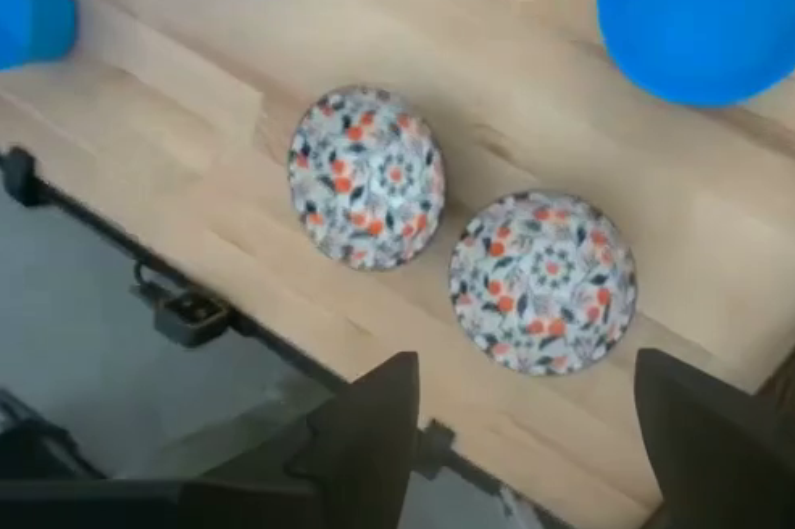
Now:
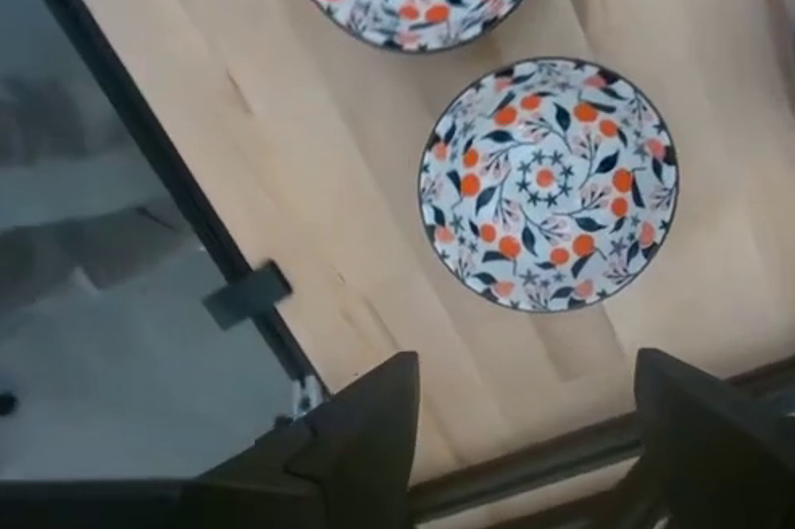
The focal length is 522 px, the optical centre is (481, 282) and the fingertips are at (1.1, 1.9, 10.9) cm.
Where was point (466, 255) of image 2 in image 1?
[524, 353]
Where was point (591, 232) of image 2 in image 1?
[603, 284]
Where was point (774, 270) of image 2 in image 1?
[775, 218]
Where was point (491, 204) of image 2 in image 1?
[529, 306]
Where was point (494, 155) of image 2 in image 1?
[510, 275]
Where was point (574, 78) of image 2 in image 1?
[508, 207]
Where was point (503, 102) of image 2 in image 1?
[486, 244]
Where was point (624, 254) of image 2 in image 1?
[623, 289]
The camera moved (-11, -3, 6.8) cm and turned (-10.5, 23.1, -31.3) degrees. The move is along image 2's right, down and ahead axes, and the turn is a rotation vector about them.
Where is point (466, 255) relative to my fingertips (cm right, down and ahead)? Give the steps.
In image 1: (524, 353)
Lens distortion: small
Without the rotation = (524, 353) rotated by (10.5, -23.1, 31.3) degrees = (299, 215)
Disparity in x = 299 - 466 = -167 px
Pixels from centre = 299 - 481 = -182 px
Depth = (focal length * move right - pixels from centre * move ahead) / disparity = (522 * (-11) - (-182) * 6.8) / (-167) = (-5742 - (-1237.6)) / (-167) = -4504.4 / (-167) = 27.0 cm
Right of the camera = (x - centre x) * depth / focal length = (466 - 481) * 27.0 / 522 = -0.8 cm
Down from the camera = (y - centre y) * depth / focal length = (255 - 282) * 27.0 / 522 = -1.4 cm
Offset = (right, down, depth) - fingertips = (-0.8, -1.4, 27.0) - (1.1, 1.9, 10.9) = (-1.9, -3.3, 16.1) cm
Between the fingers? no
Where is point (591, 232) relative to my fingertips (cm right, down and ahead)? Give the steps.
In image 1: (603, 284)
Lens distortion: small
Without the rotation = (603, 284) rotated by (10.5, -23.1, 31.3) degrees = (407, 198)
Disparity in x = 407 - 591 = -184 px
Pixels from centre = 407 - 481 = -74 px
Depth = (focal length * move right - pixels from centre * move ahead) / disparity = (522 * (-11) - (-74) * 6.8) / (-184) = (-5742 - (-503.2)) / (-184) = -5238.8 / (-184) = 28.5 cm
Right of the camera = (x - centre x) * depth / focal length = (591 - 481) * 28.5 / 522 = 6.0 cm
Down from the camera = (y - centre y) * depth / focal length = (232 - 282) * 28.5 / 522 = -2.7 cm
Offset = (right, down, depth) - fingertips = (6.0, -2.7, 28.5) - (1.1, 1.9, 10.9) = (4.9, -4.6, 17.6) cm
Between the fingers? no
